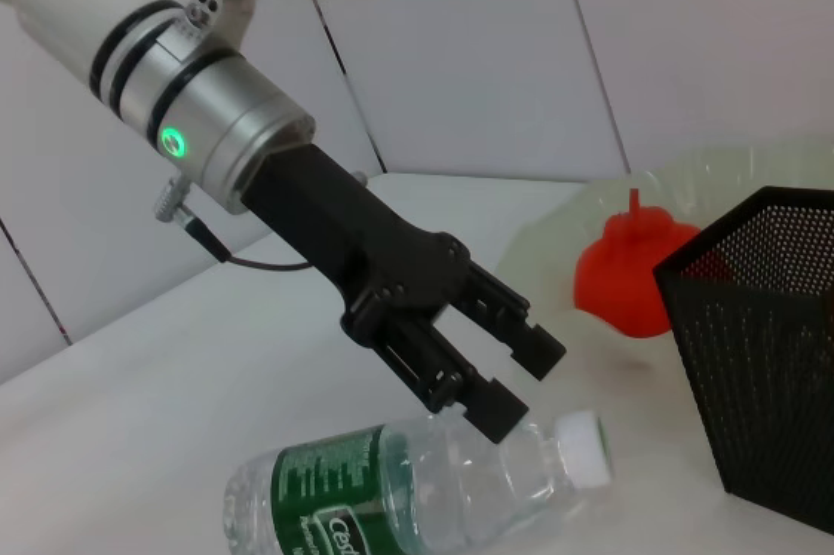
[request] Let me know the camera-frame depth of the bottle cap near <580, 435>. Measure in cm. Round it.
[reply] 38 cm
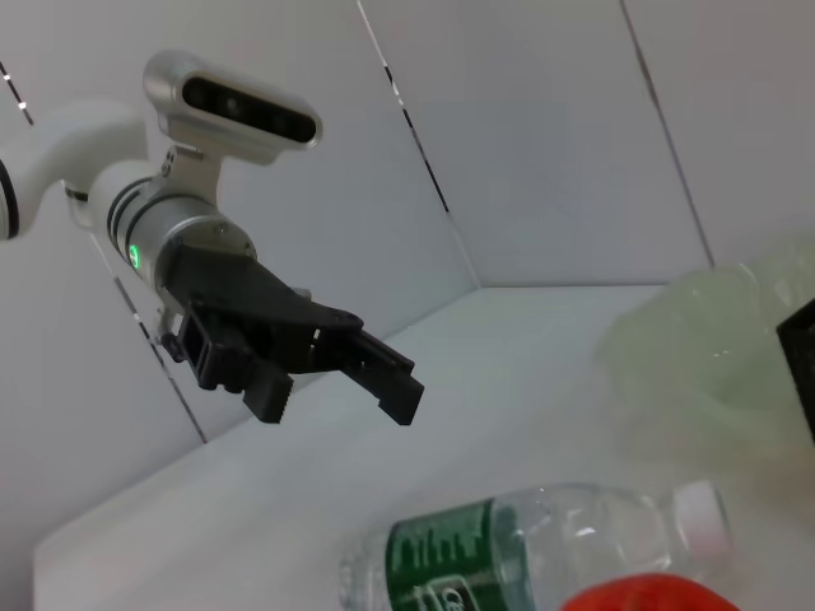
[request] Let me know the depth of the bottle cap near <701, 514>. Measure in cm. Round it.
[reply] 32 cm
